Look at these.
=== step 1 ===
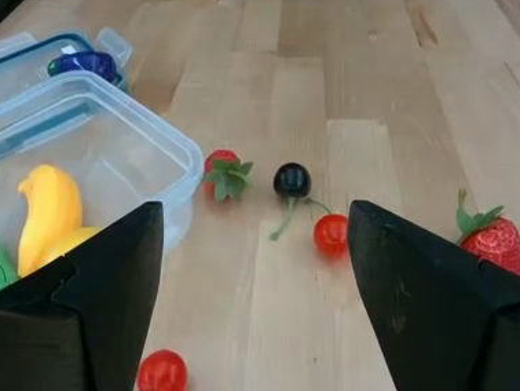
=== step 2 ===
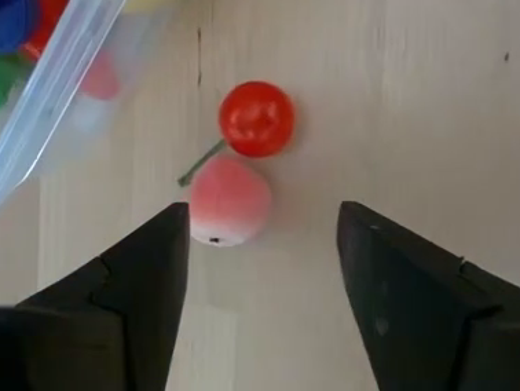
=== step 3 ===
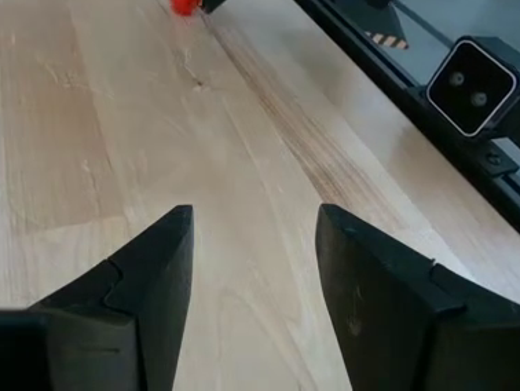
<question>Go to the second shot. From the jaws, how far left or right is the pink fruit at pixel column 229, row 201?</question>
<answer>0.6 cm to the left.</answer>
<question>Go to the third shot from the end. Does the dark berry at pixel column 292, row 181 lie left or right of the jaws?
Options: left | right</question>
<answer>right</answer>
